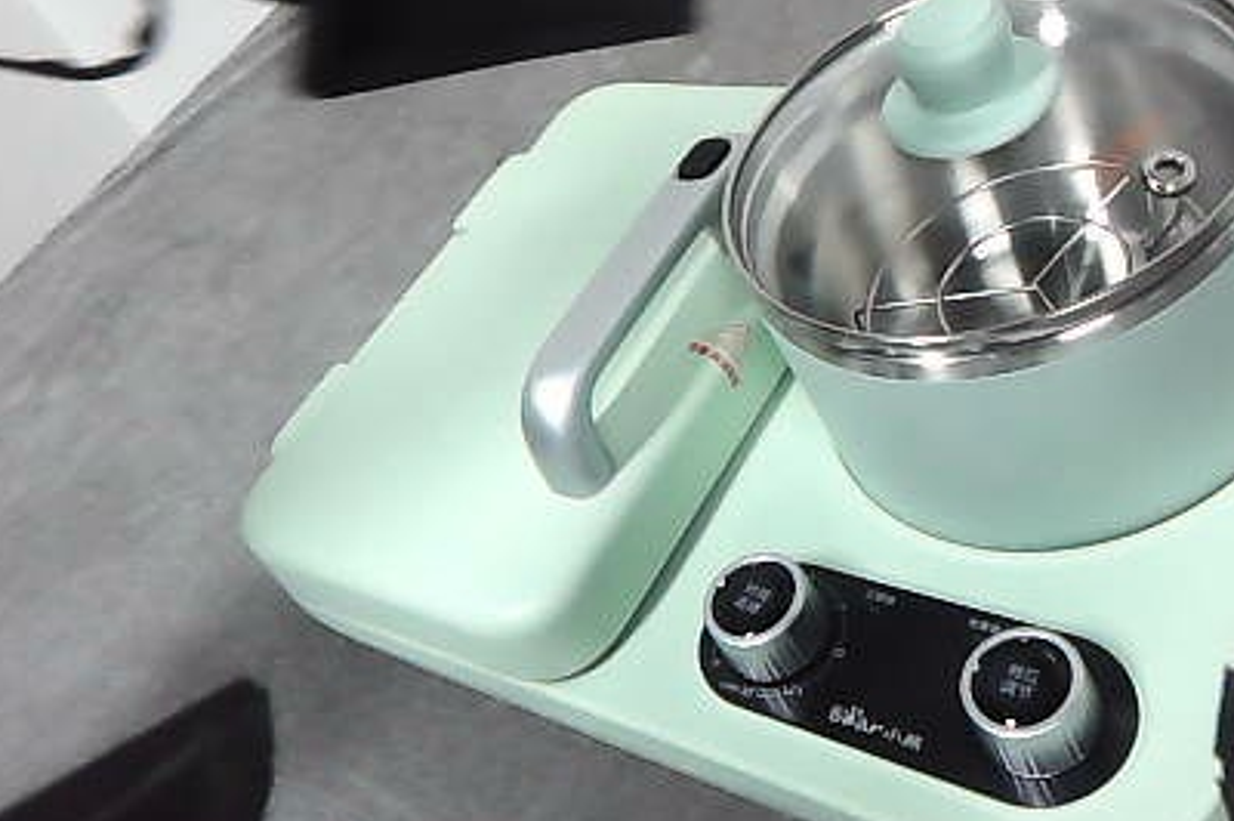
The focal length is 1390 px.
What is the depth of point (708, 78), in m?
0.744
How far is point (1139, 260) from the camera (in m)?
0.341
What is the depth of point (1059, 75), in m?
0.386
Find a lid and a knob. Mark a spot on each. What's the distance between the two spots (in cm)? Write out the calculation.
Lid: pixel (1016, 162), depth ≈ 37.5 cm
Knob: pixel (1031, 702), depth ≈ 35.7 cm
Gap in the image plane ≈ 14.2 cm
Depth gap = 37.5 - 35.7 = 1.8 cm
Distance = sqrt(gap in the image plane^2 + depth gap^2) = sqrt(14.2^2 + 1.8^2) = 14.3 cm
